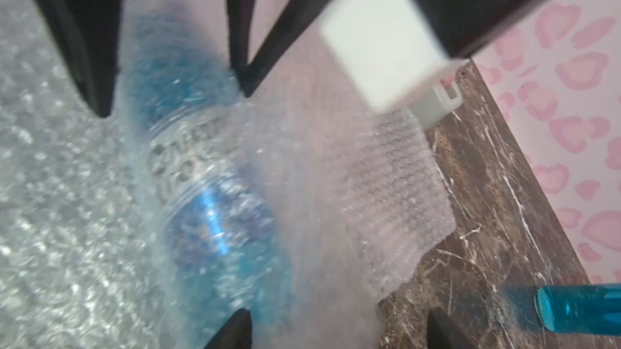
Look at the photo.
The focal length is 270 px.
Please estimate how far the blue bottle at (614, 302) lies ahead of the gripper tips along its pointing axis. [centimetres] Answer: 14.0 centimetres
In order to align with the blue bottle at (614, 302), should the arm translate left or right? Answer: Right
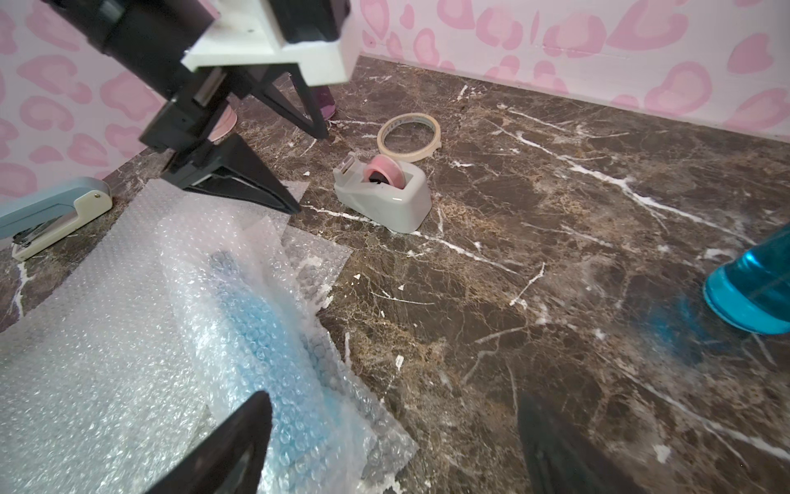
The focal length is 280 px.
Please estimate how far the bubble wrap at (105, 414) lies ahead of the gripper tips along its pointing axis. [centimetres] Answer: 11.0 centimetres
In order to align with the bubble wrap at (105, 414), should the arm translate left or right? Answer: Left
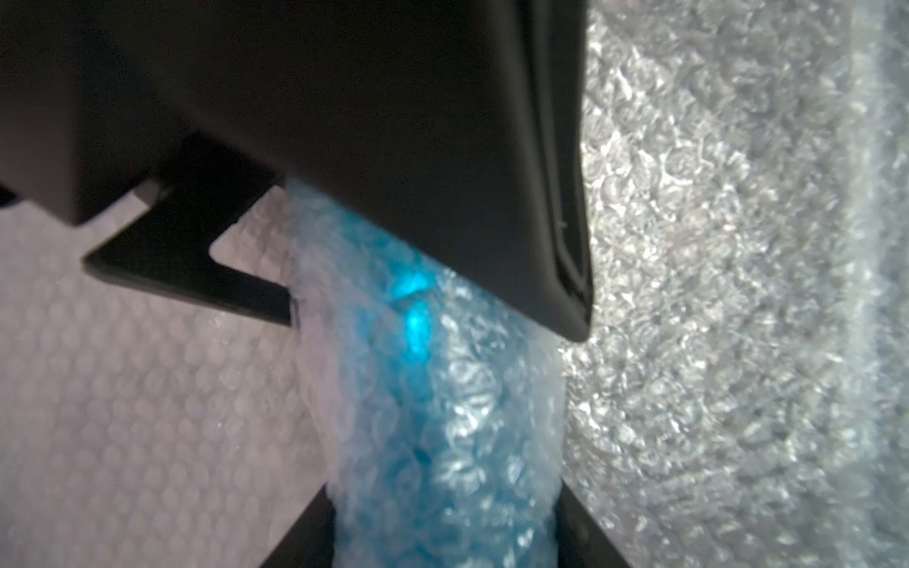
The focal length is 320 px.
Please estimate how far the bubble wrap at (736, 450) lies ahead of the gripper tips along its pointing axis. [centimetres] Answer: 0.7 centimetres
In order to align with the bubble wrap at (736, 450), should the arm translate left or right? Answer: Right
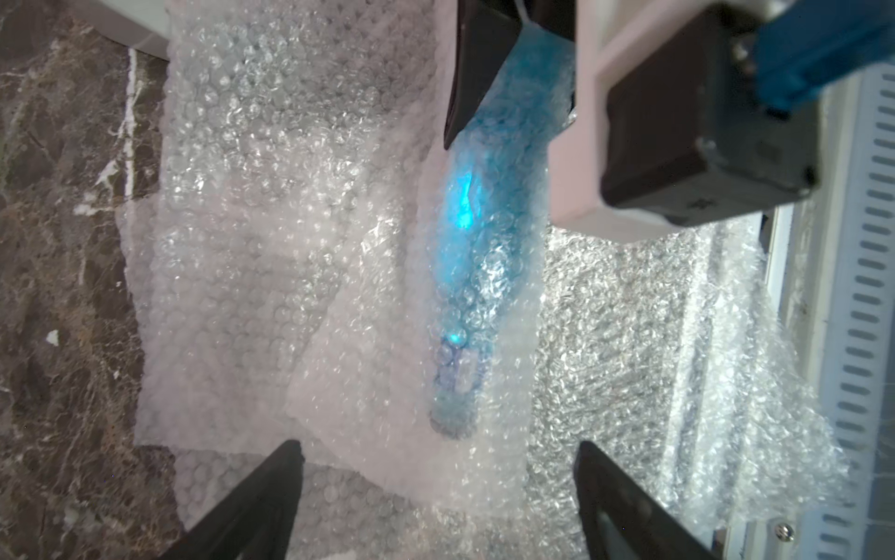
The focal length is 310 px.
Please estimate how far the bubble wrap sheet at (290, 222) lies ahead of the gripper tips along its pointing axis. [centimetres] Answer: 14.6 centimetres
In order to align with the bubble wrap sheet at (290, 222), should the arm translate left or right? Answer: Left
